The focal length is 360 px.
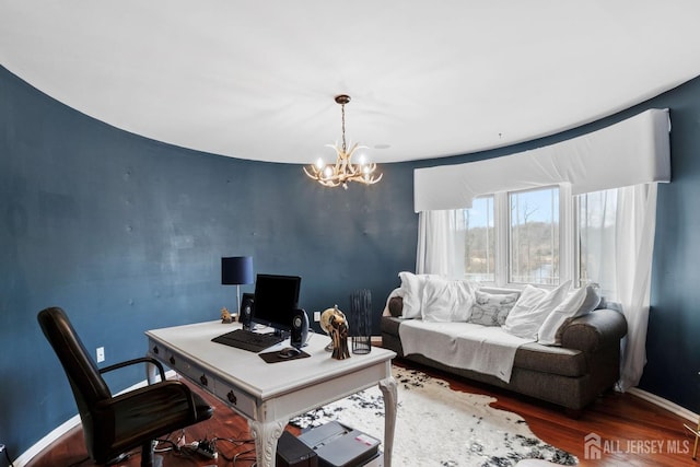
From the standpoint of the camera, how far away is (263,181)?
4656 millimetres

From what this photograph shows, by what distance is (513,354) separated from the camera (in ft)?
10.0

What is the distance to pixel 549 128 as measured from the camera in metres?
3.62

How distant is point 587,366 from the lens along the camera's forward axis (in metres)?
2.76

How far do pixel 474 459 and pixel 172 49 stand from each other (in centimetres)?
303

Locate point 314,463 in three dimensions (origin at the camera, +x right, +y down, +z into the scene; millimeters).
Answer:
(-180, 1164, 1840)

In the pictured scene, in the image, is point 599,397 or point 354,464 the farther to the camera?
point 599,397

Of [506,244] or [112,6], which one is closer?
[112,6]

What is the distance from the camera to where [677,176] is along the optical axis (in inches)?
112

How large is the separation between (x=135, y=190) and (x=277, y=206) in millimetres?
1682

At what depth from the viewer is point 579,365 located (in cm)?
271

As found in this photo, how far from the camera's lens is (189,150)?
159 inches

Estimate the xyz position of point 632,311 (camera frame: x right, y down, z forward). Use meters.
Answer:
(2.40, 0.66, 3.08)

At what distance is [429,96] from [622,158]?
67.9 inches

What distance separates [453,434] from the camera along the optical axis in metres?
2.57

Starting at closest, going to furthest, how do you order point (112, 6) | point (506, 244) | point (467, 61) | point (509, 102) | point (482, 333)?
point (112, 6) < point (467, 61) < point (509, 102) < point (482, 333) < point (506, 244)

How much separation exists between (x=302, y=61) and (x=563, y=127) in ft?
9.11

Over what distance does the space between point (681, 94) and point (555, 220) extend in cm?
149

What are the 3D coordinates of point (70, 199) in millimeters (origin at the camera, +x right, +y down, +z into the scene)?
(-2212, -268, 2873)

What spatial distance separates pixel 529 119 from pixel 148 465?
150 inches

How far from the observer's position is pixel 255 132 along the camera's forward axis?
3561mm

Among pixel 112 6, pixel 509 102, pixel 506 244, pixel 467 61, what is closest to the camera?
pixel 112 6

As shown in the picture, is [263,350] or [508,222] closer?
[263,350]
